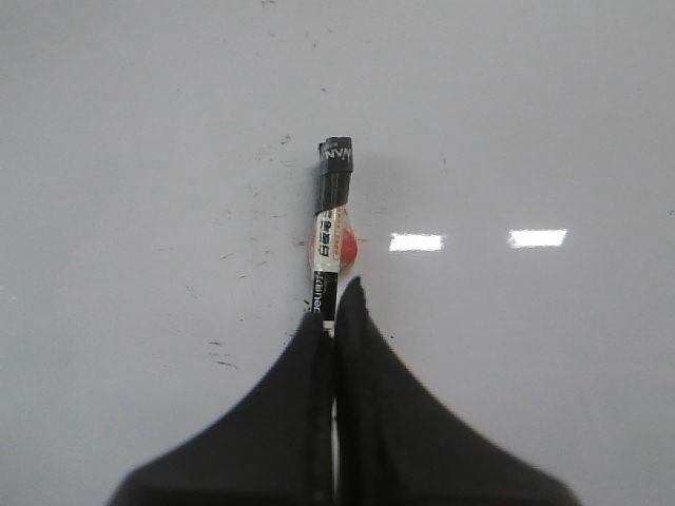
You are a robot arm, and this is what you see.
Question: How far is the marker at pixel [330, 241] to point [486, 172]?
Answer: approx. 0.112 metres

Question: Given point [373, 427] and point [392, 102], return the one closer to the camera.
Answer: point [373, 427]

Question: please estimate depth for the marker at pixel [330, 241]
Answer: approx. 0.301 metres

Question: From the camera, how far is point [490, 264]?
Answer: approx. 0.324 metres

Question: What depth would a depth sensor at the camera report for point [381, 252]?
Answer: approx. 0.327 metres

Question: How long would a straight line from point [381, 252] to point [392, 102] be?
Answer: approx. 0.097 metres

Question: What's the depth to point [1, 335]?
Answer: approx. 0.331 metres

